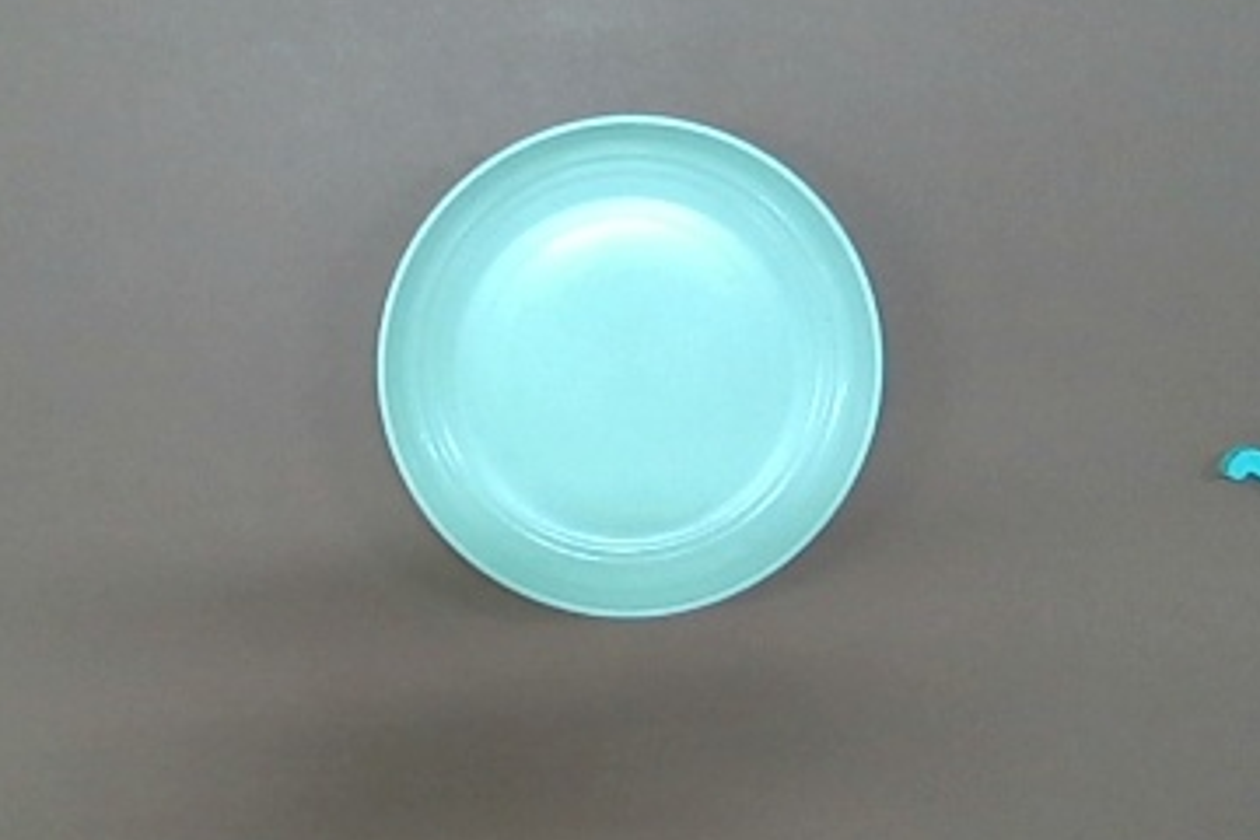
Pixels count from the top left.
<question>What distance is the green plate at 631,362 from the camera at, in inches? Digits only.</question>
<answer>21.7</answer>
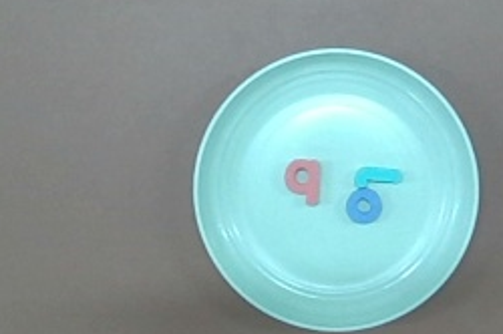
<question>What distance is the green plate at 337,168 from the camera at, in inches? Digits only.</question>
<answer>22.0</answer>
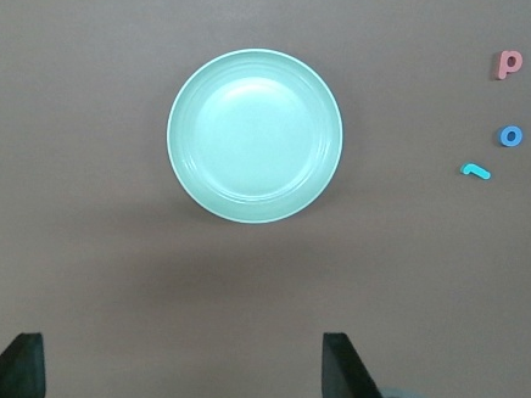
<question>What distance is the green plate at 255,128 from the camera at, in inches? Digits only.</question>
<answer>21.6</answer>
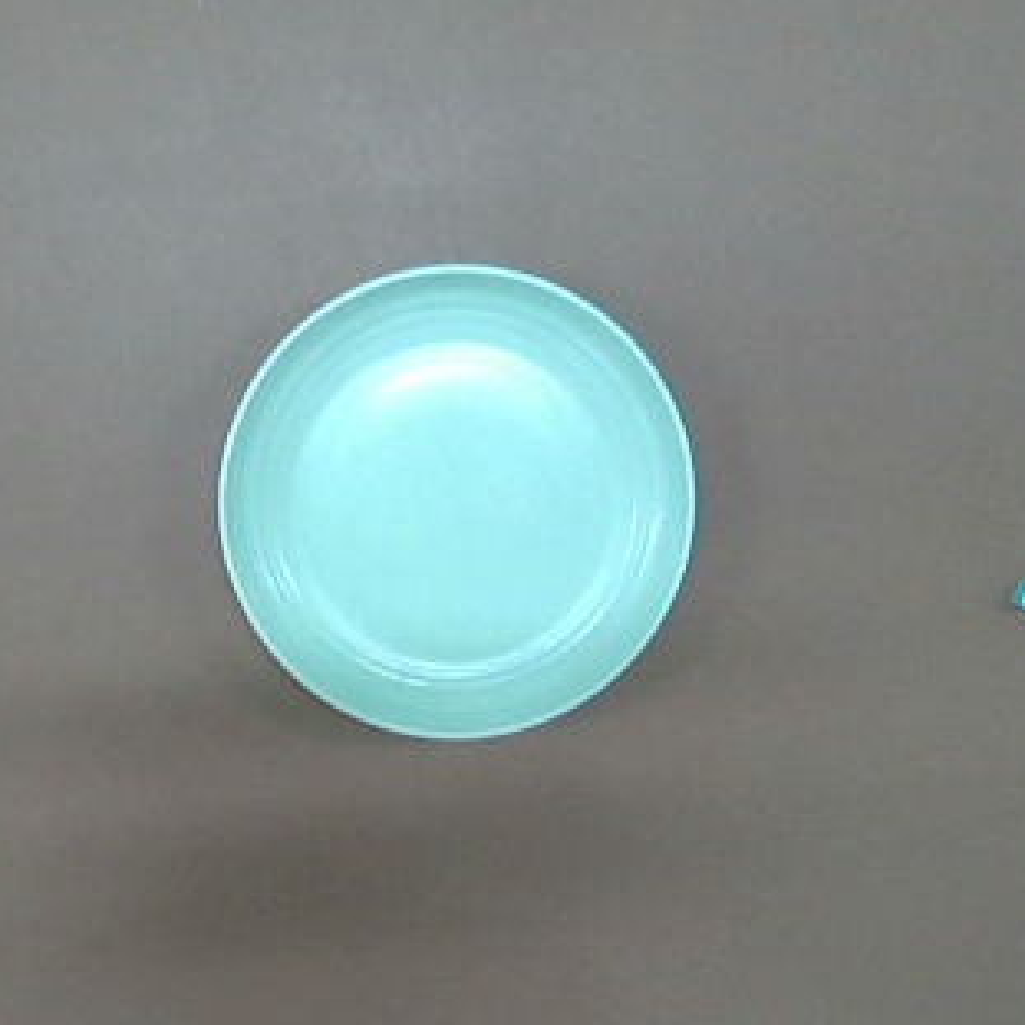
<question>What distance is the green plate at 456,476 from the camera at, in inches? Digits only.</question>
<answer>21.6</answer>
